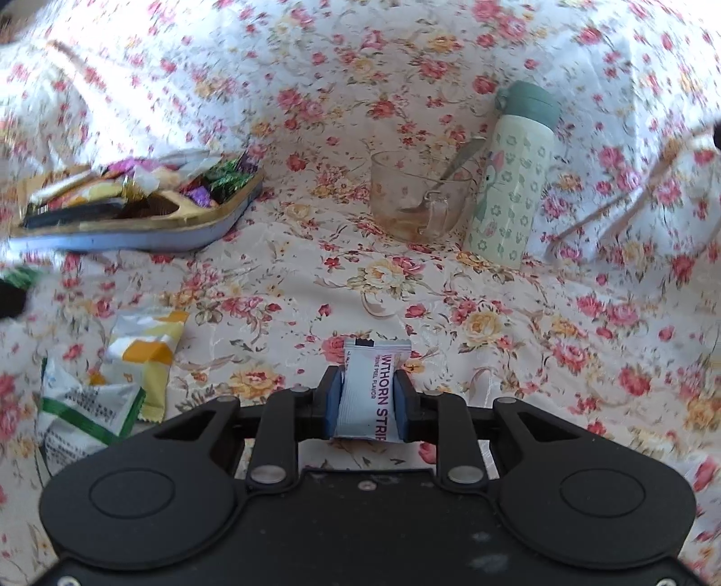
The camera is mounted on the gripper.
nearer the camera, the point at (472,188) or the point at (291,255):
The point at (291,255).
nearer the camera, the point at (502,182) or the point at (335,159):
The point at (502,182).
nearer the camera, the point at (616,98) or the point at (387,88):
The point at (616,98).
the point at (627,101) depth from viewpoint:
21.2 cm.
Euclidean the point at (627,101)–the point at (502,182):
16.7 cm.
